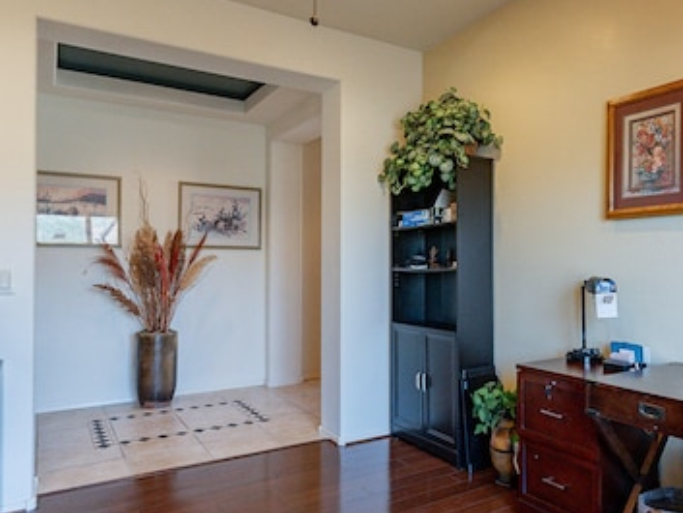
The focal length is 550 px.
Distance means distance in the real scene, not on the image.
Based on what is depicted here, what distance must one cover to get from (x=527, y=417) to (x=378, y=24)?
270 centimetres

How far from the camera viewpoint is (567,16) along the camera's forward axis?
2941 millimetres

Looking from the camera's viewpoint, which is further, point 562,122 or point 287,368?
point 287,368

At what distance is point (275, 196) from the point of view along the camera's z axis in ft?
18.9

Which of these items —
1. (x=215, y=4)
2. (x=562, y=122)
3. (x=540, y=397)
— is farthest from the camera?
(x=215, y=4)

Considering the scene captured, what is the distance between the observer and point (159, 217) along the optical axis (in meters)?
5.43

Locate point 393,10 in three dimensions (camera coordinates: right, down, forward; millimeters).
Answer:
(354, -1583, 3533)

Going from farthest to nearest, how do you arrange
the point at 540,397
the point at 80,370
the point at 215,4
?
the point at 80,370 → the point at 215,4 → the point at 540,397

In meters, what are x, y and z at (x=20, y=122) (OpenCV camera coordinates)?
(-1.59, -0.68, 3.12)

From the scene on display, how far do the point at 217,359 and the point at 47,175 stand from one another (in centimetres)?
215

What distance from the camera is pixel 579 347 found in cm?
284

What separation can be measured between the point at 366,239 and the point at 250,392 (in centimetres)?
237

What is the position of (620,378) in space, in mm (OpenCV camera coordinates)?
(1174, 514, 2163)

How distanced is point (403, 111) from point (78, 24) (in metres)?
2.06

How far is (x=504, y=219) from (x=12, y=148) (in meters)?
2.71

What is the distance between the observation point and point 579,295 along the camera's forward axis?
2.86 metres

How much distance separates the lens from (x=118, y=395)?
17.4 feet

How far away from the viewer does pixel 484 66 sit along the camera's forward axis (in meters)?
3.58

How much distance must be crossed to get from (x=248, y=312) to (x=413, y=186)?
2789 mm

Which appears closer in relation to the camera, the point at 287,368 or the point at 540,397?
the point at 540,397

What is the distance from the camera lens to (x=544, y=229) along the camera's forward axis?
310 cm

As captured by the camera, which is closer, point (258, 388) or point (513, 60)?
point (513, 60)

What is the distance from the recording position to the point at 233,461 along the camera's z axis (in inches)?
143
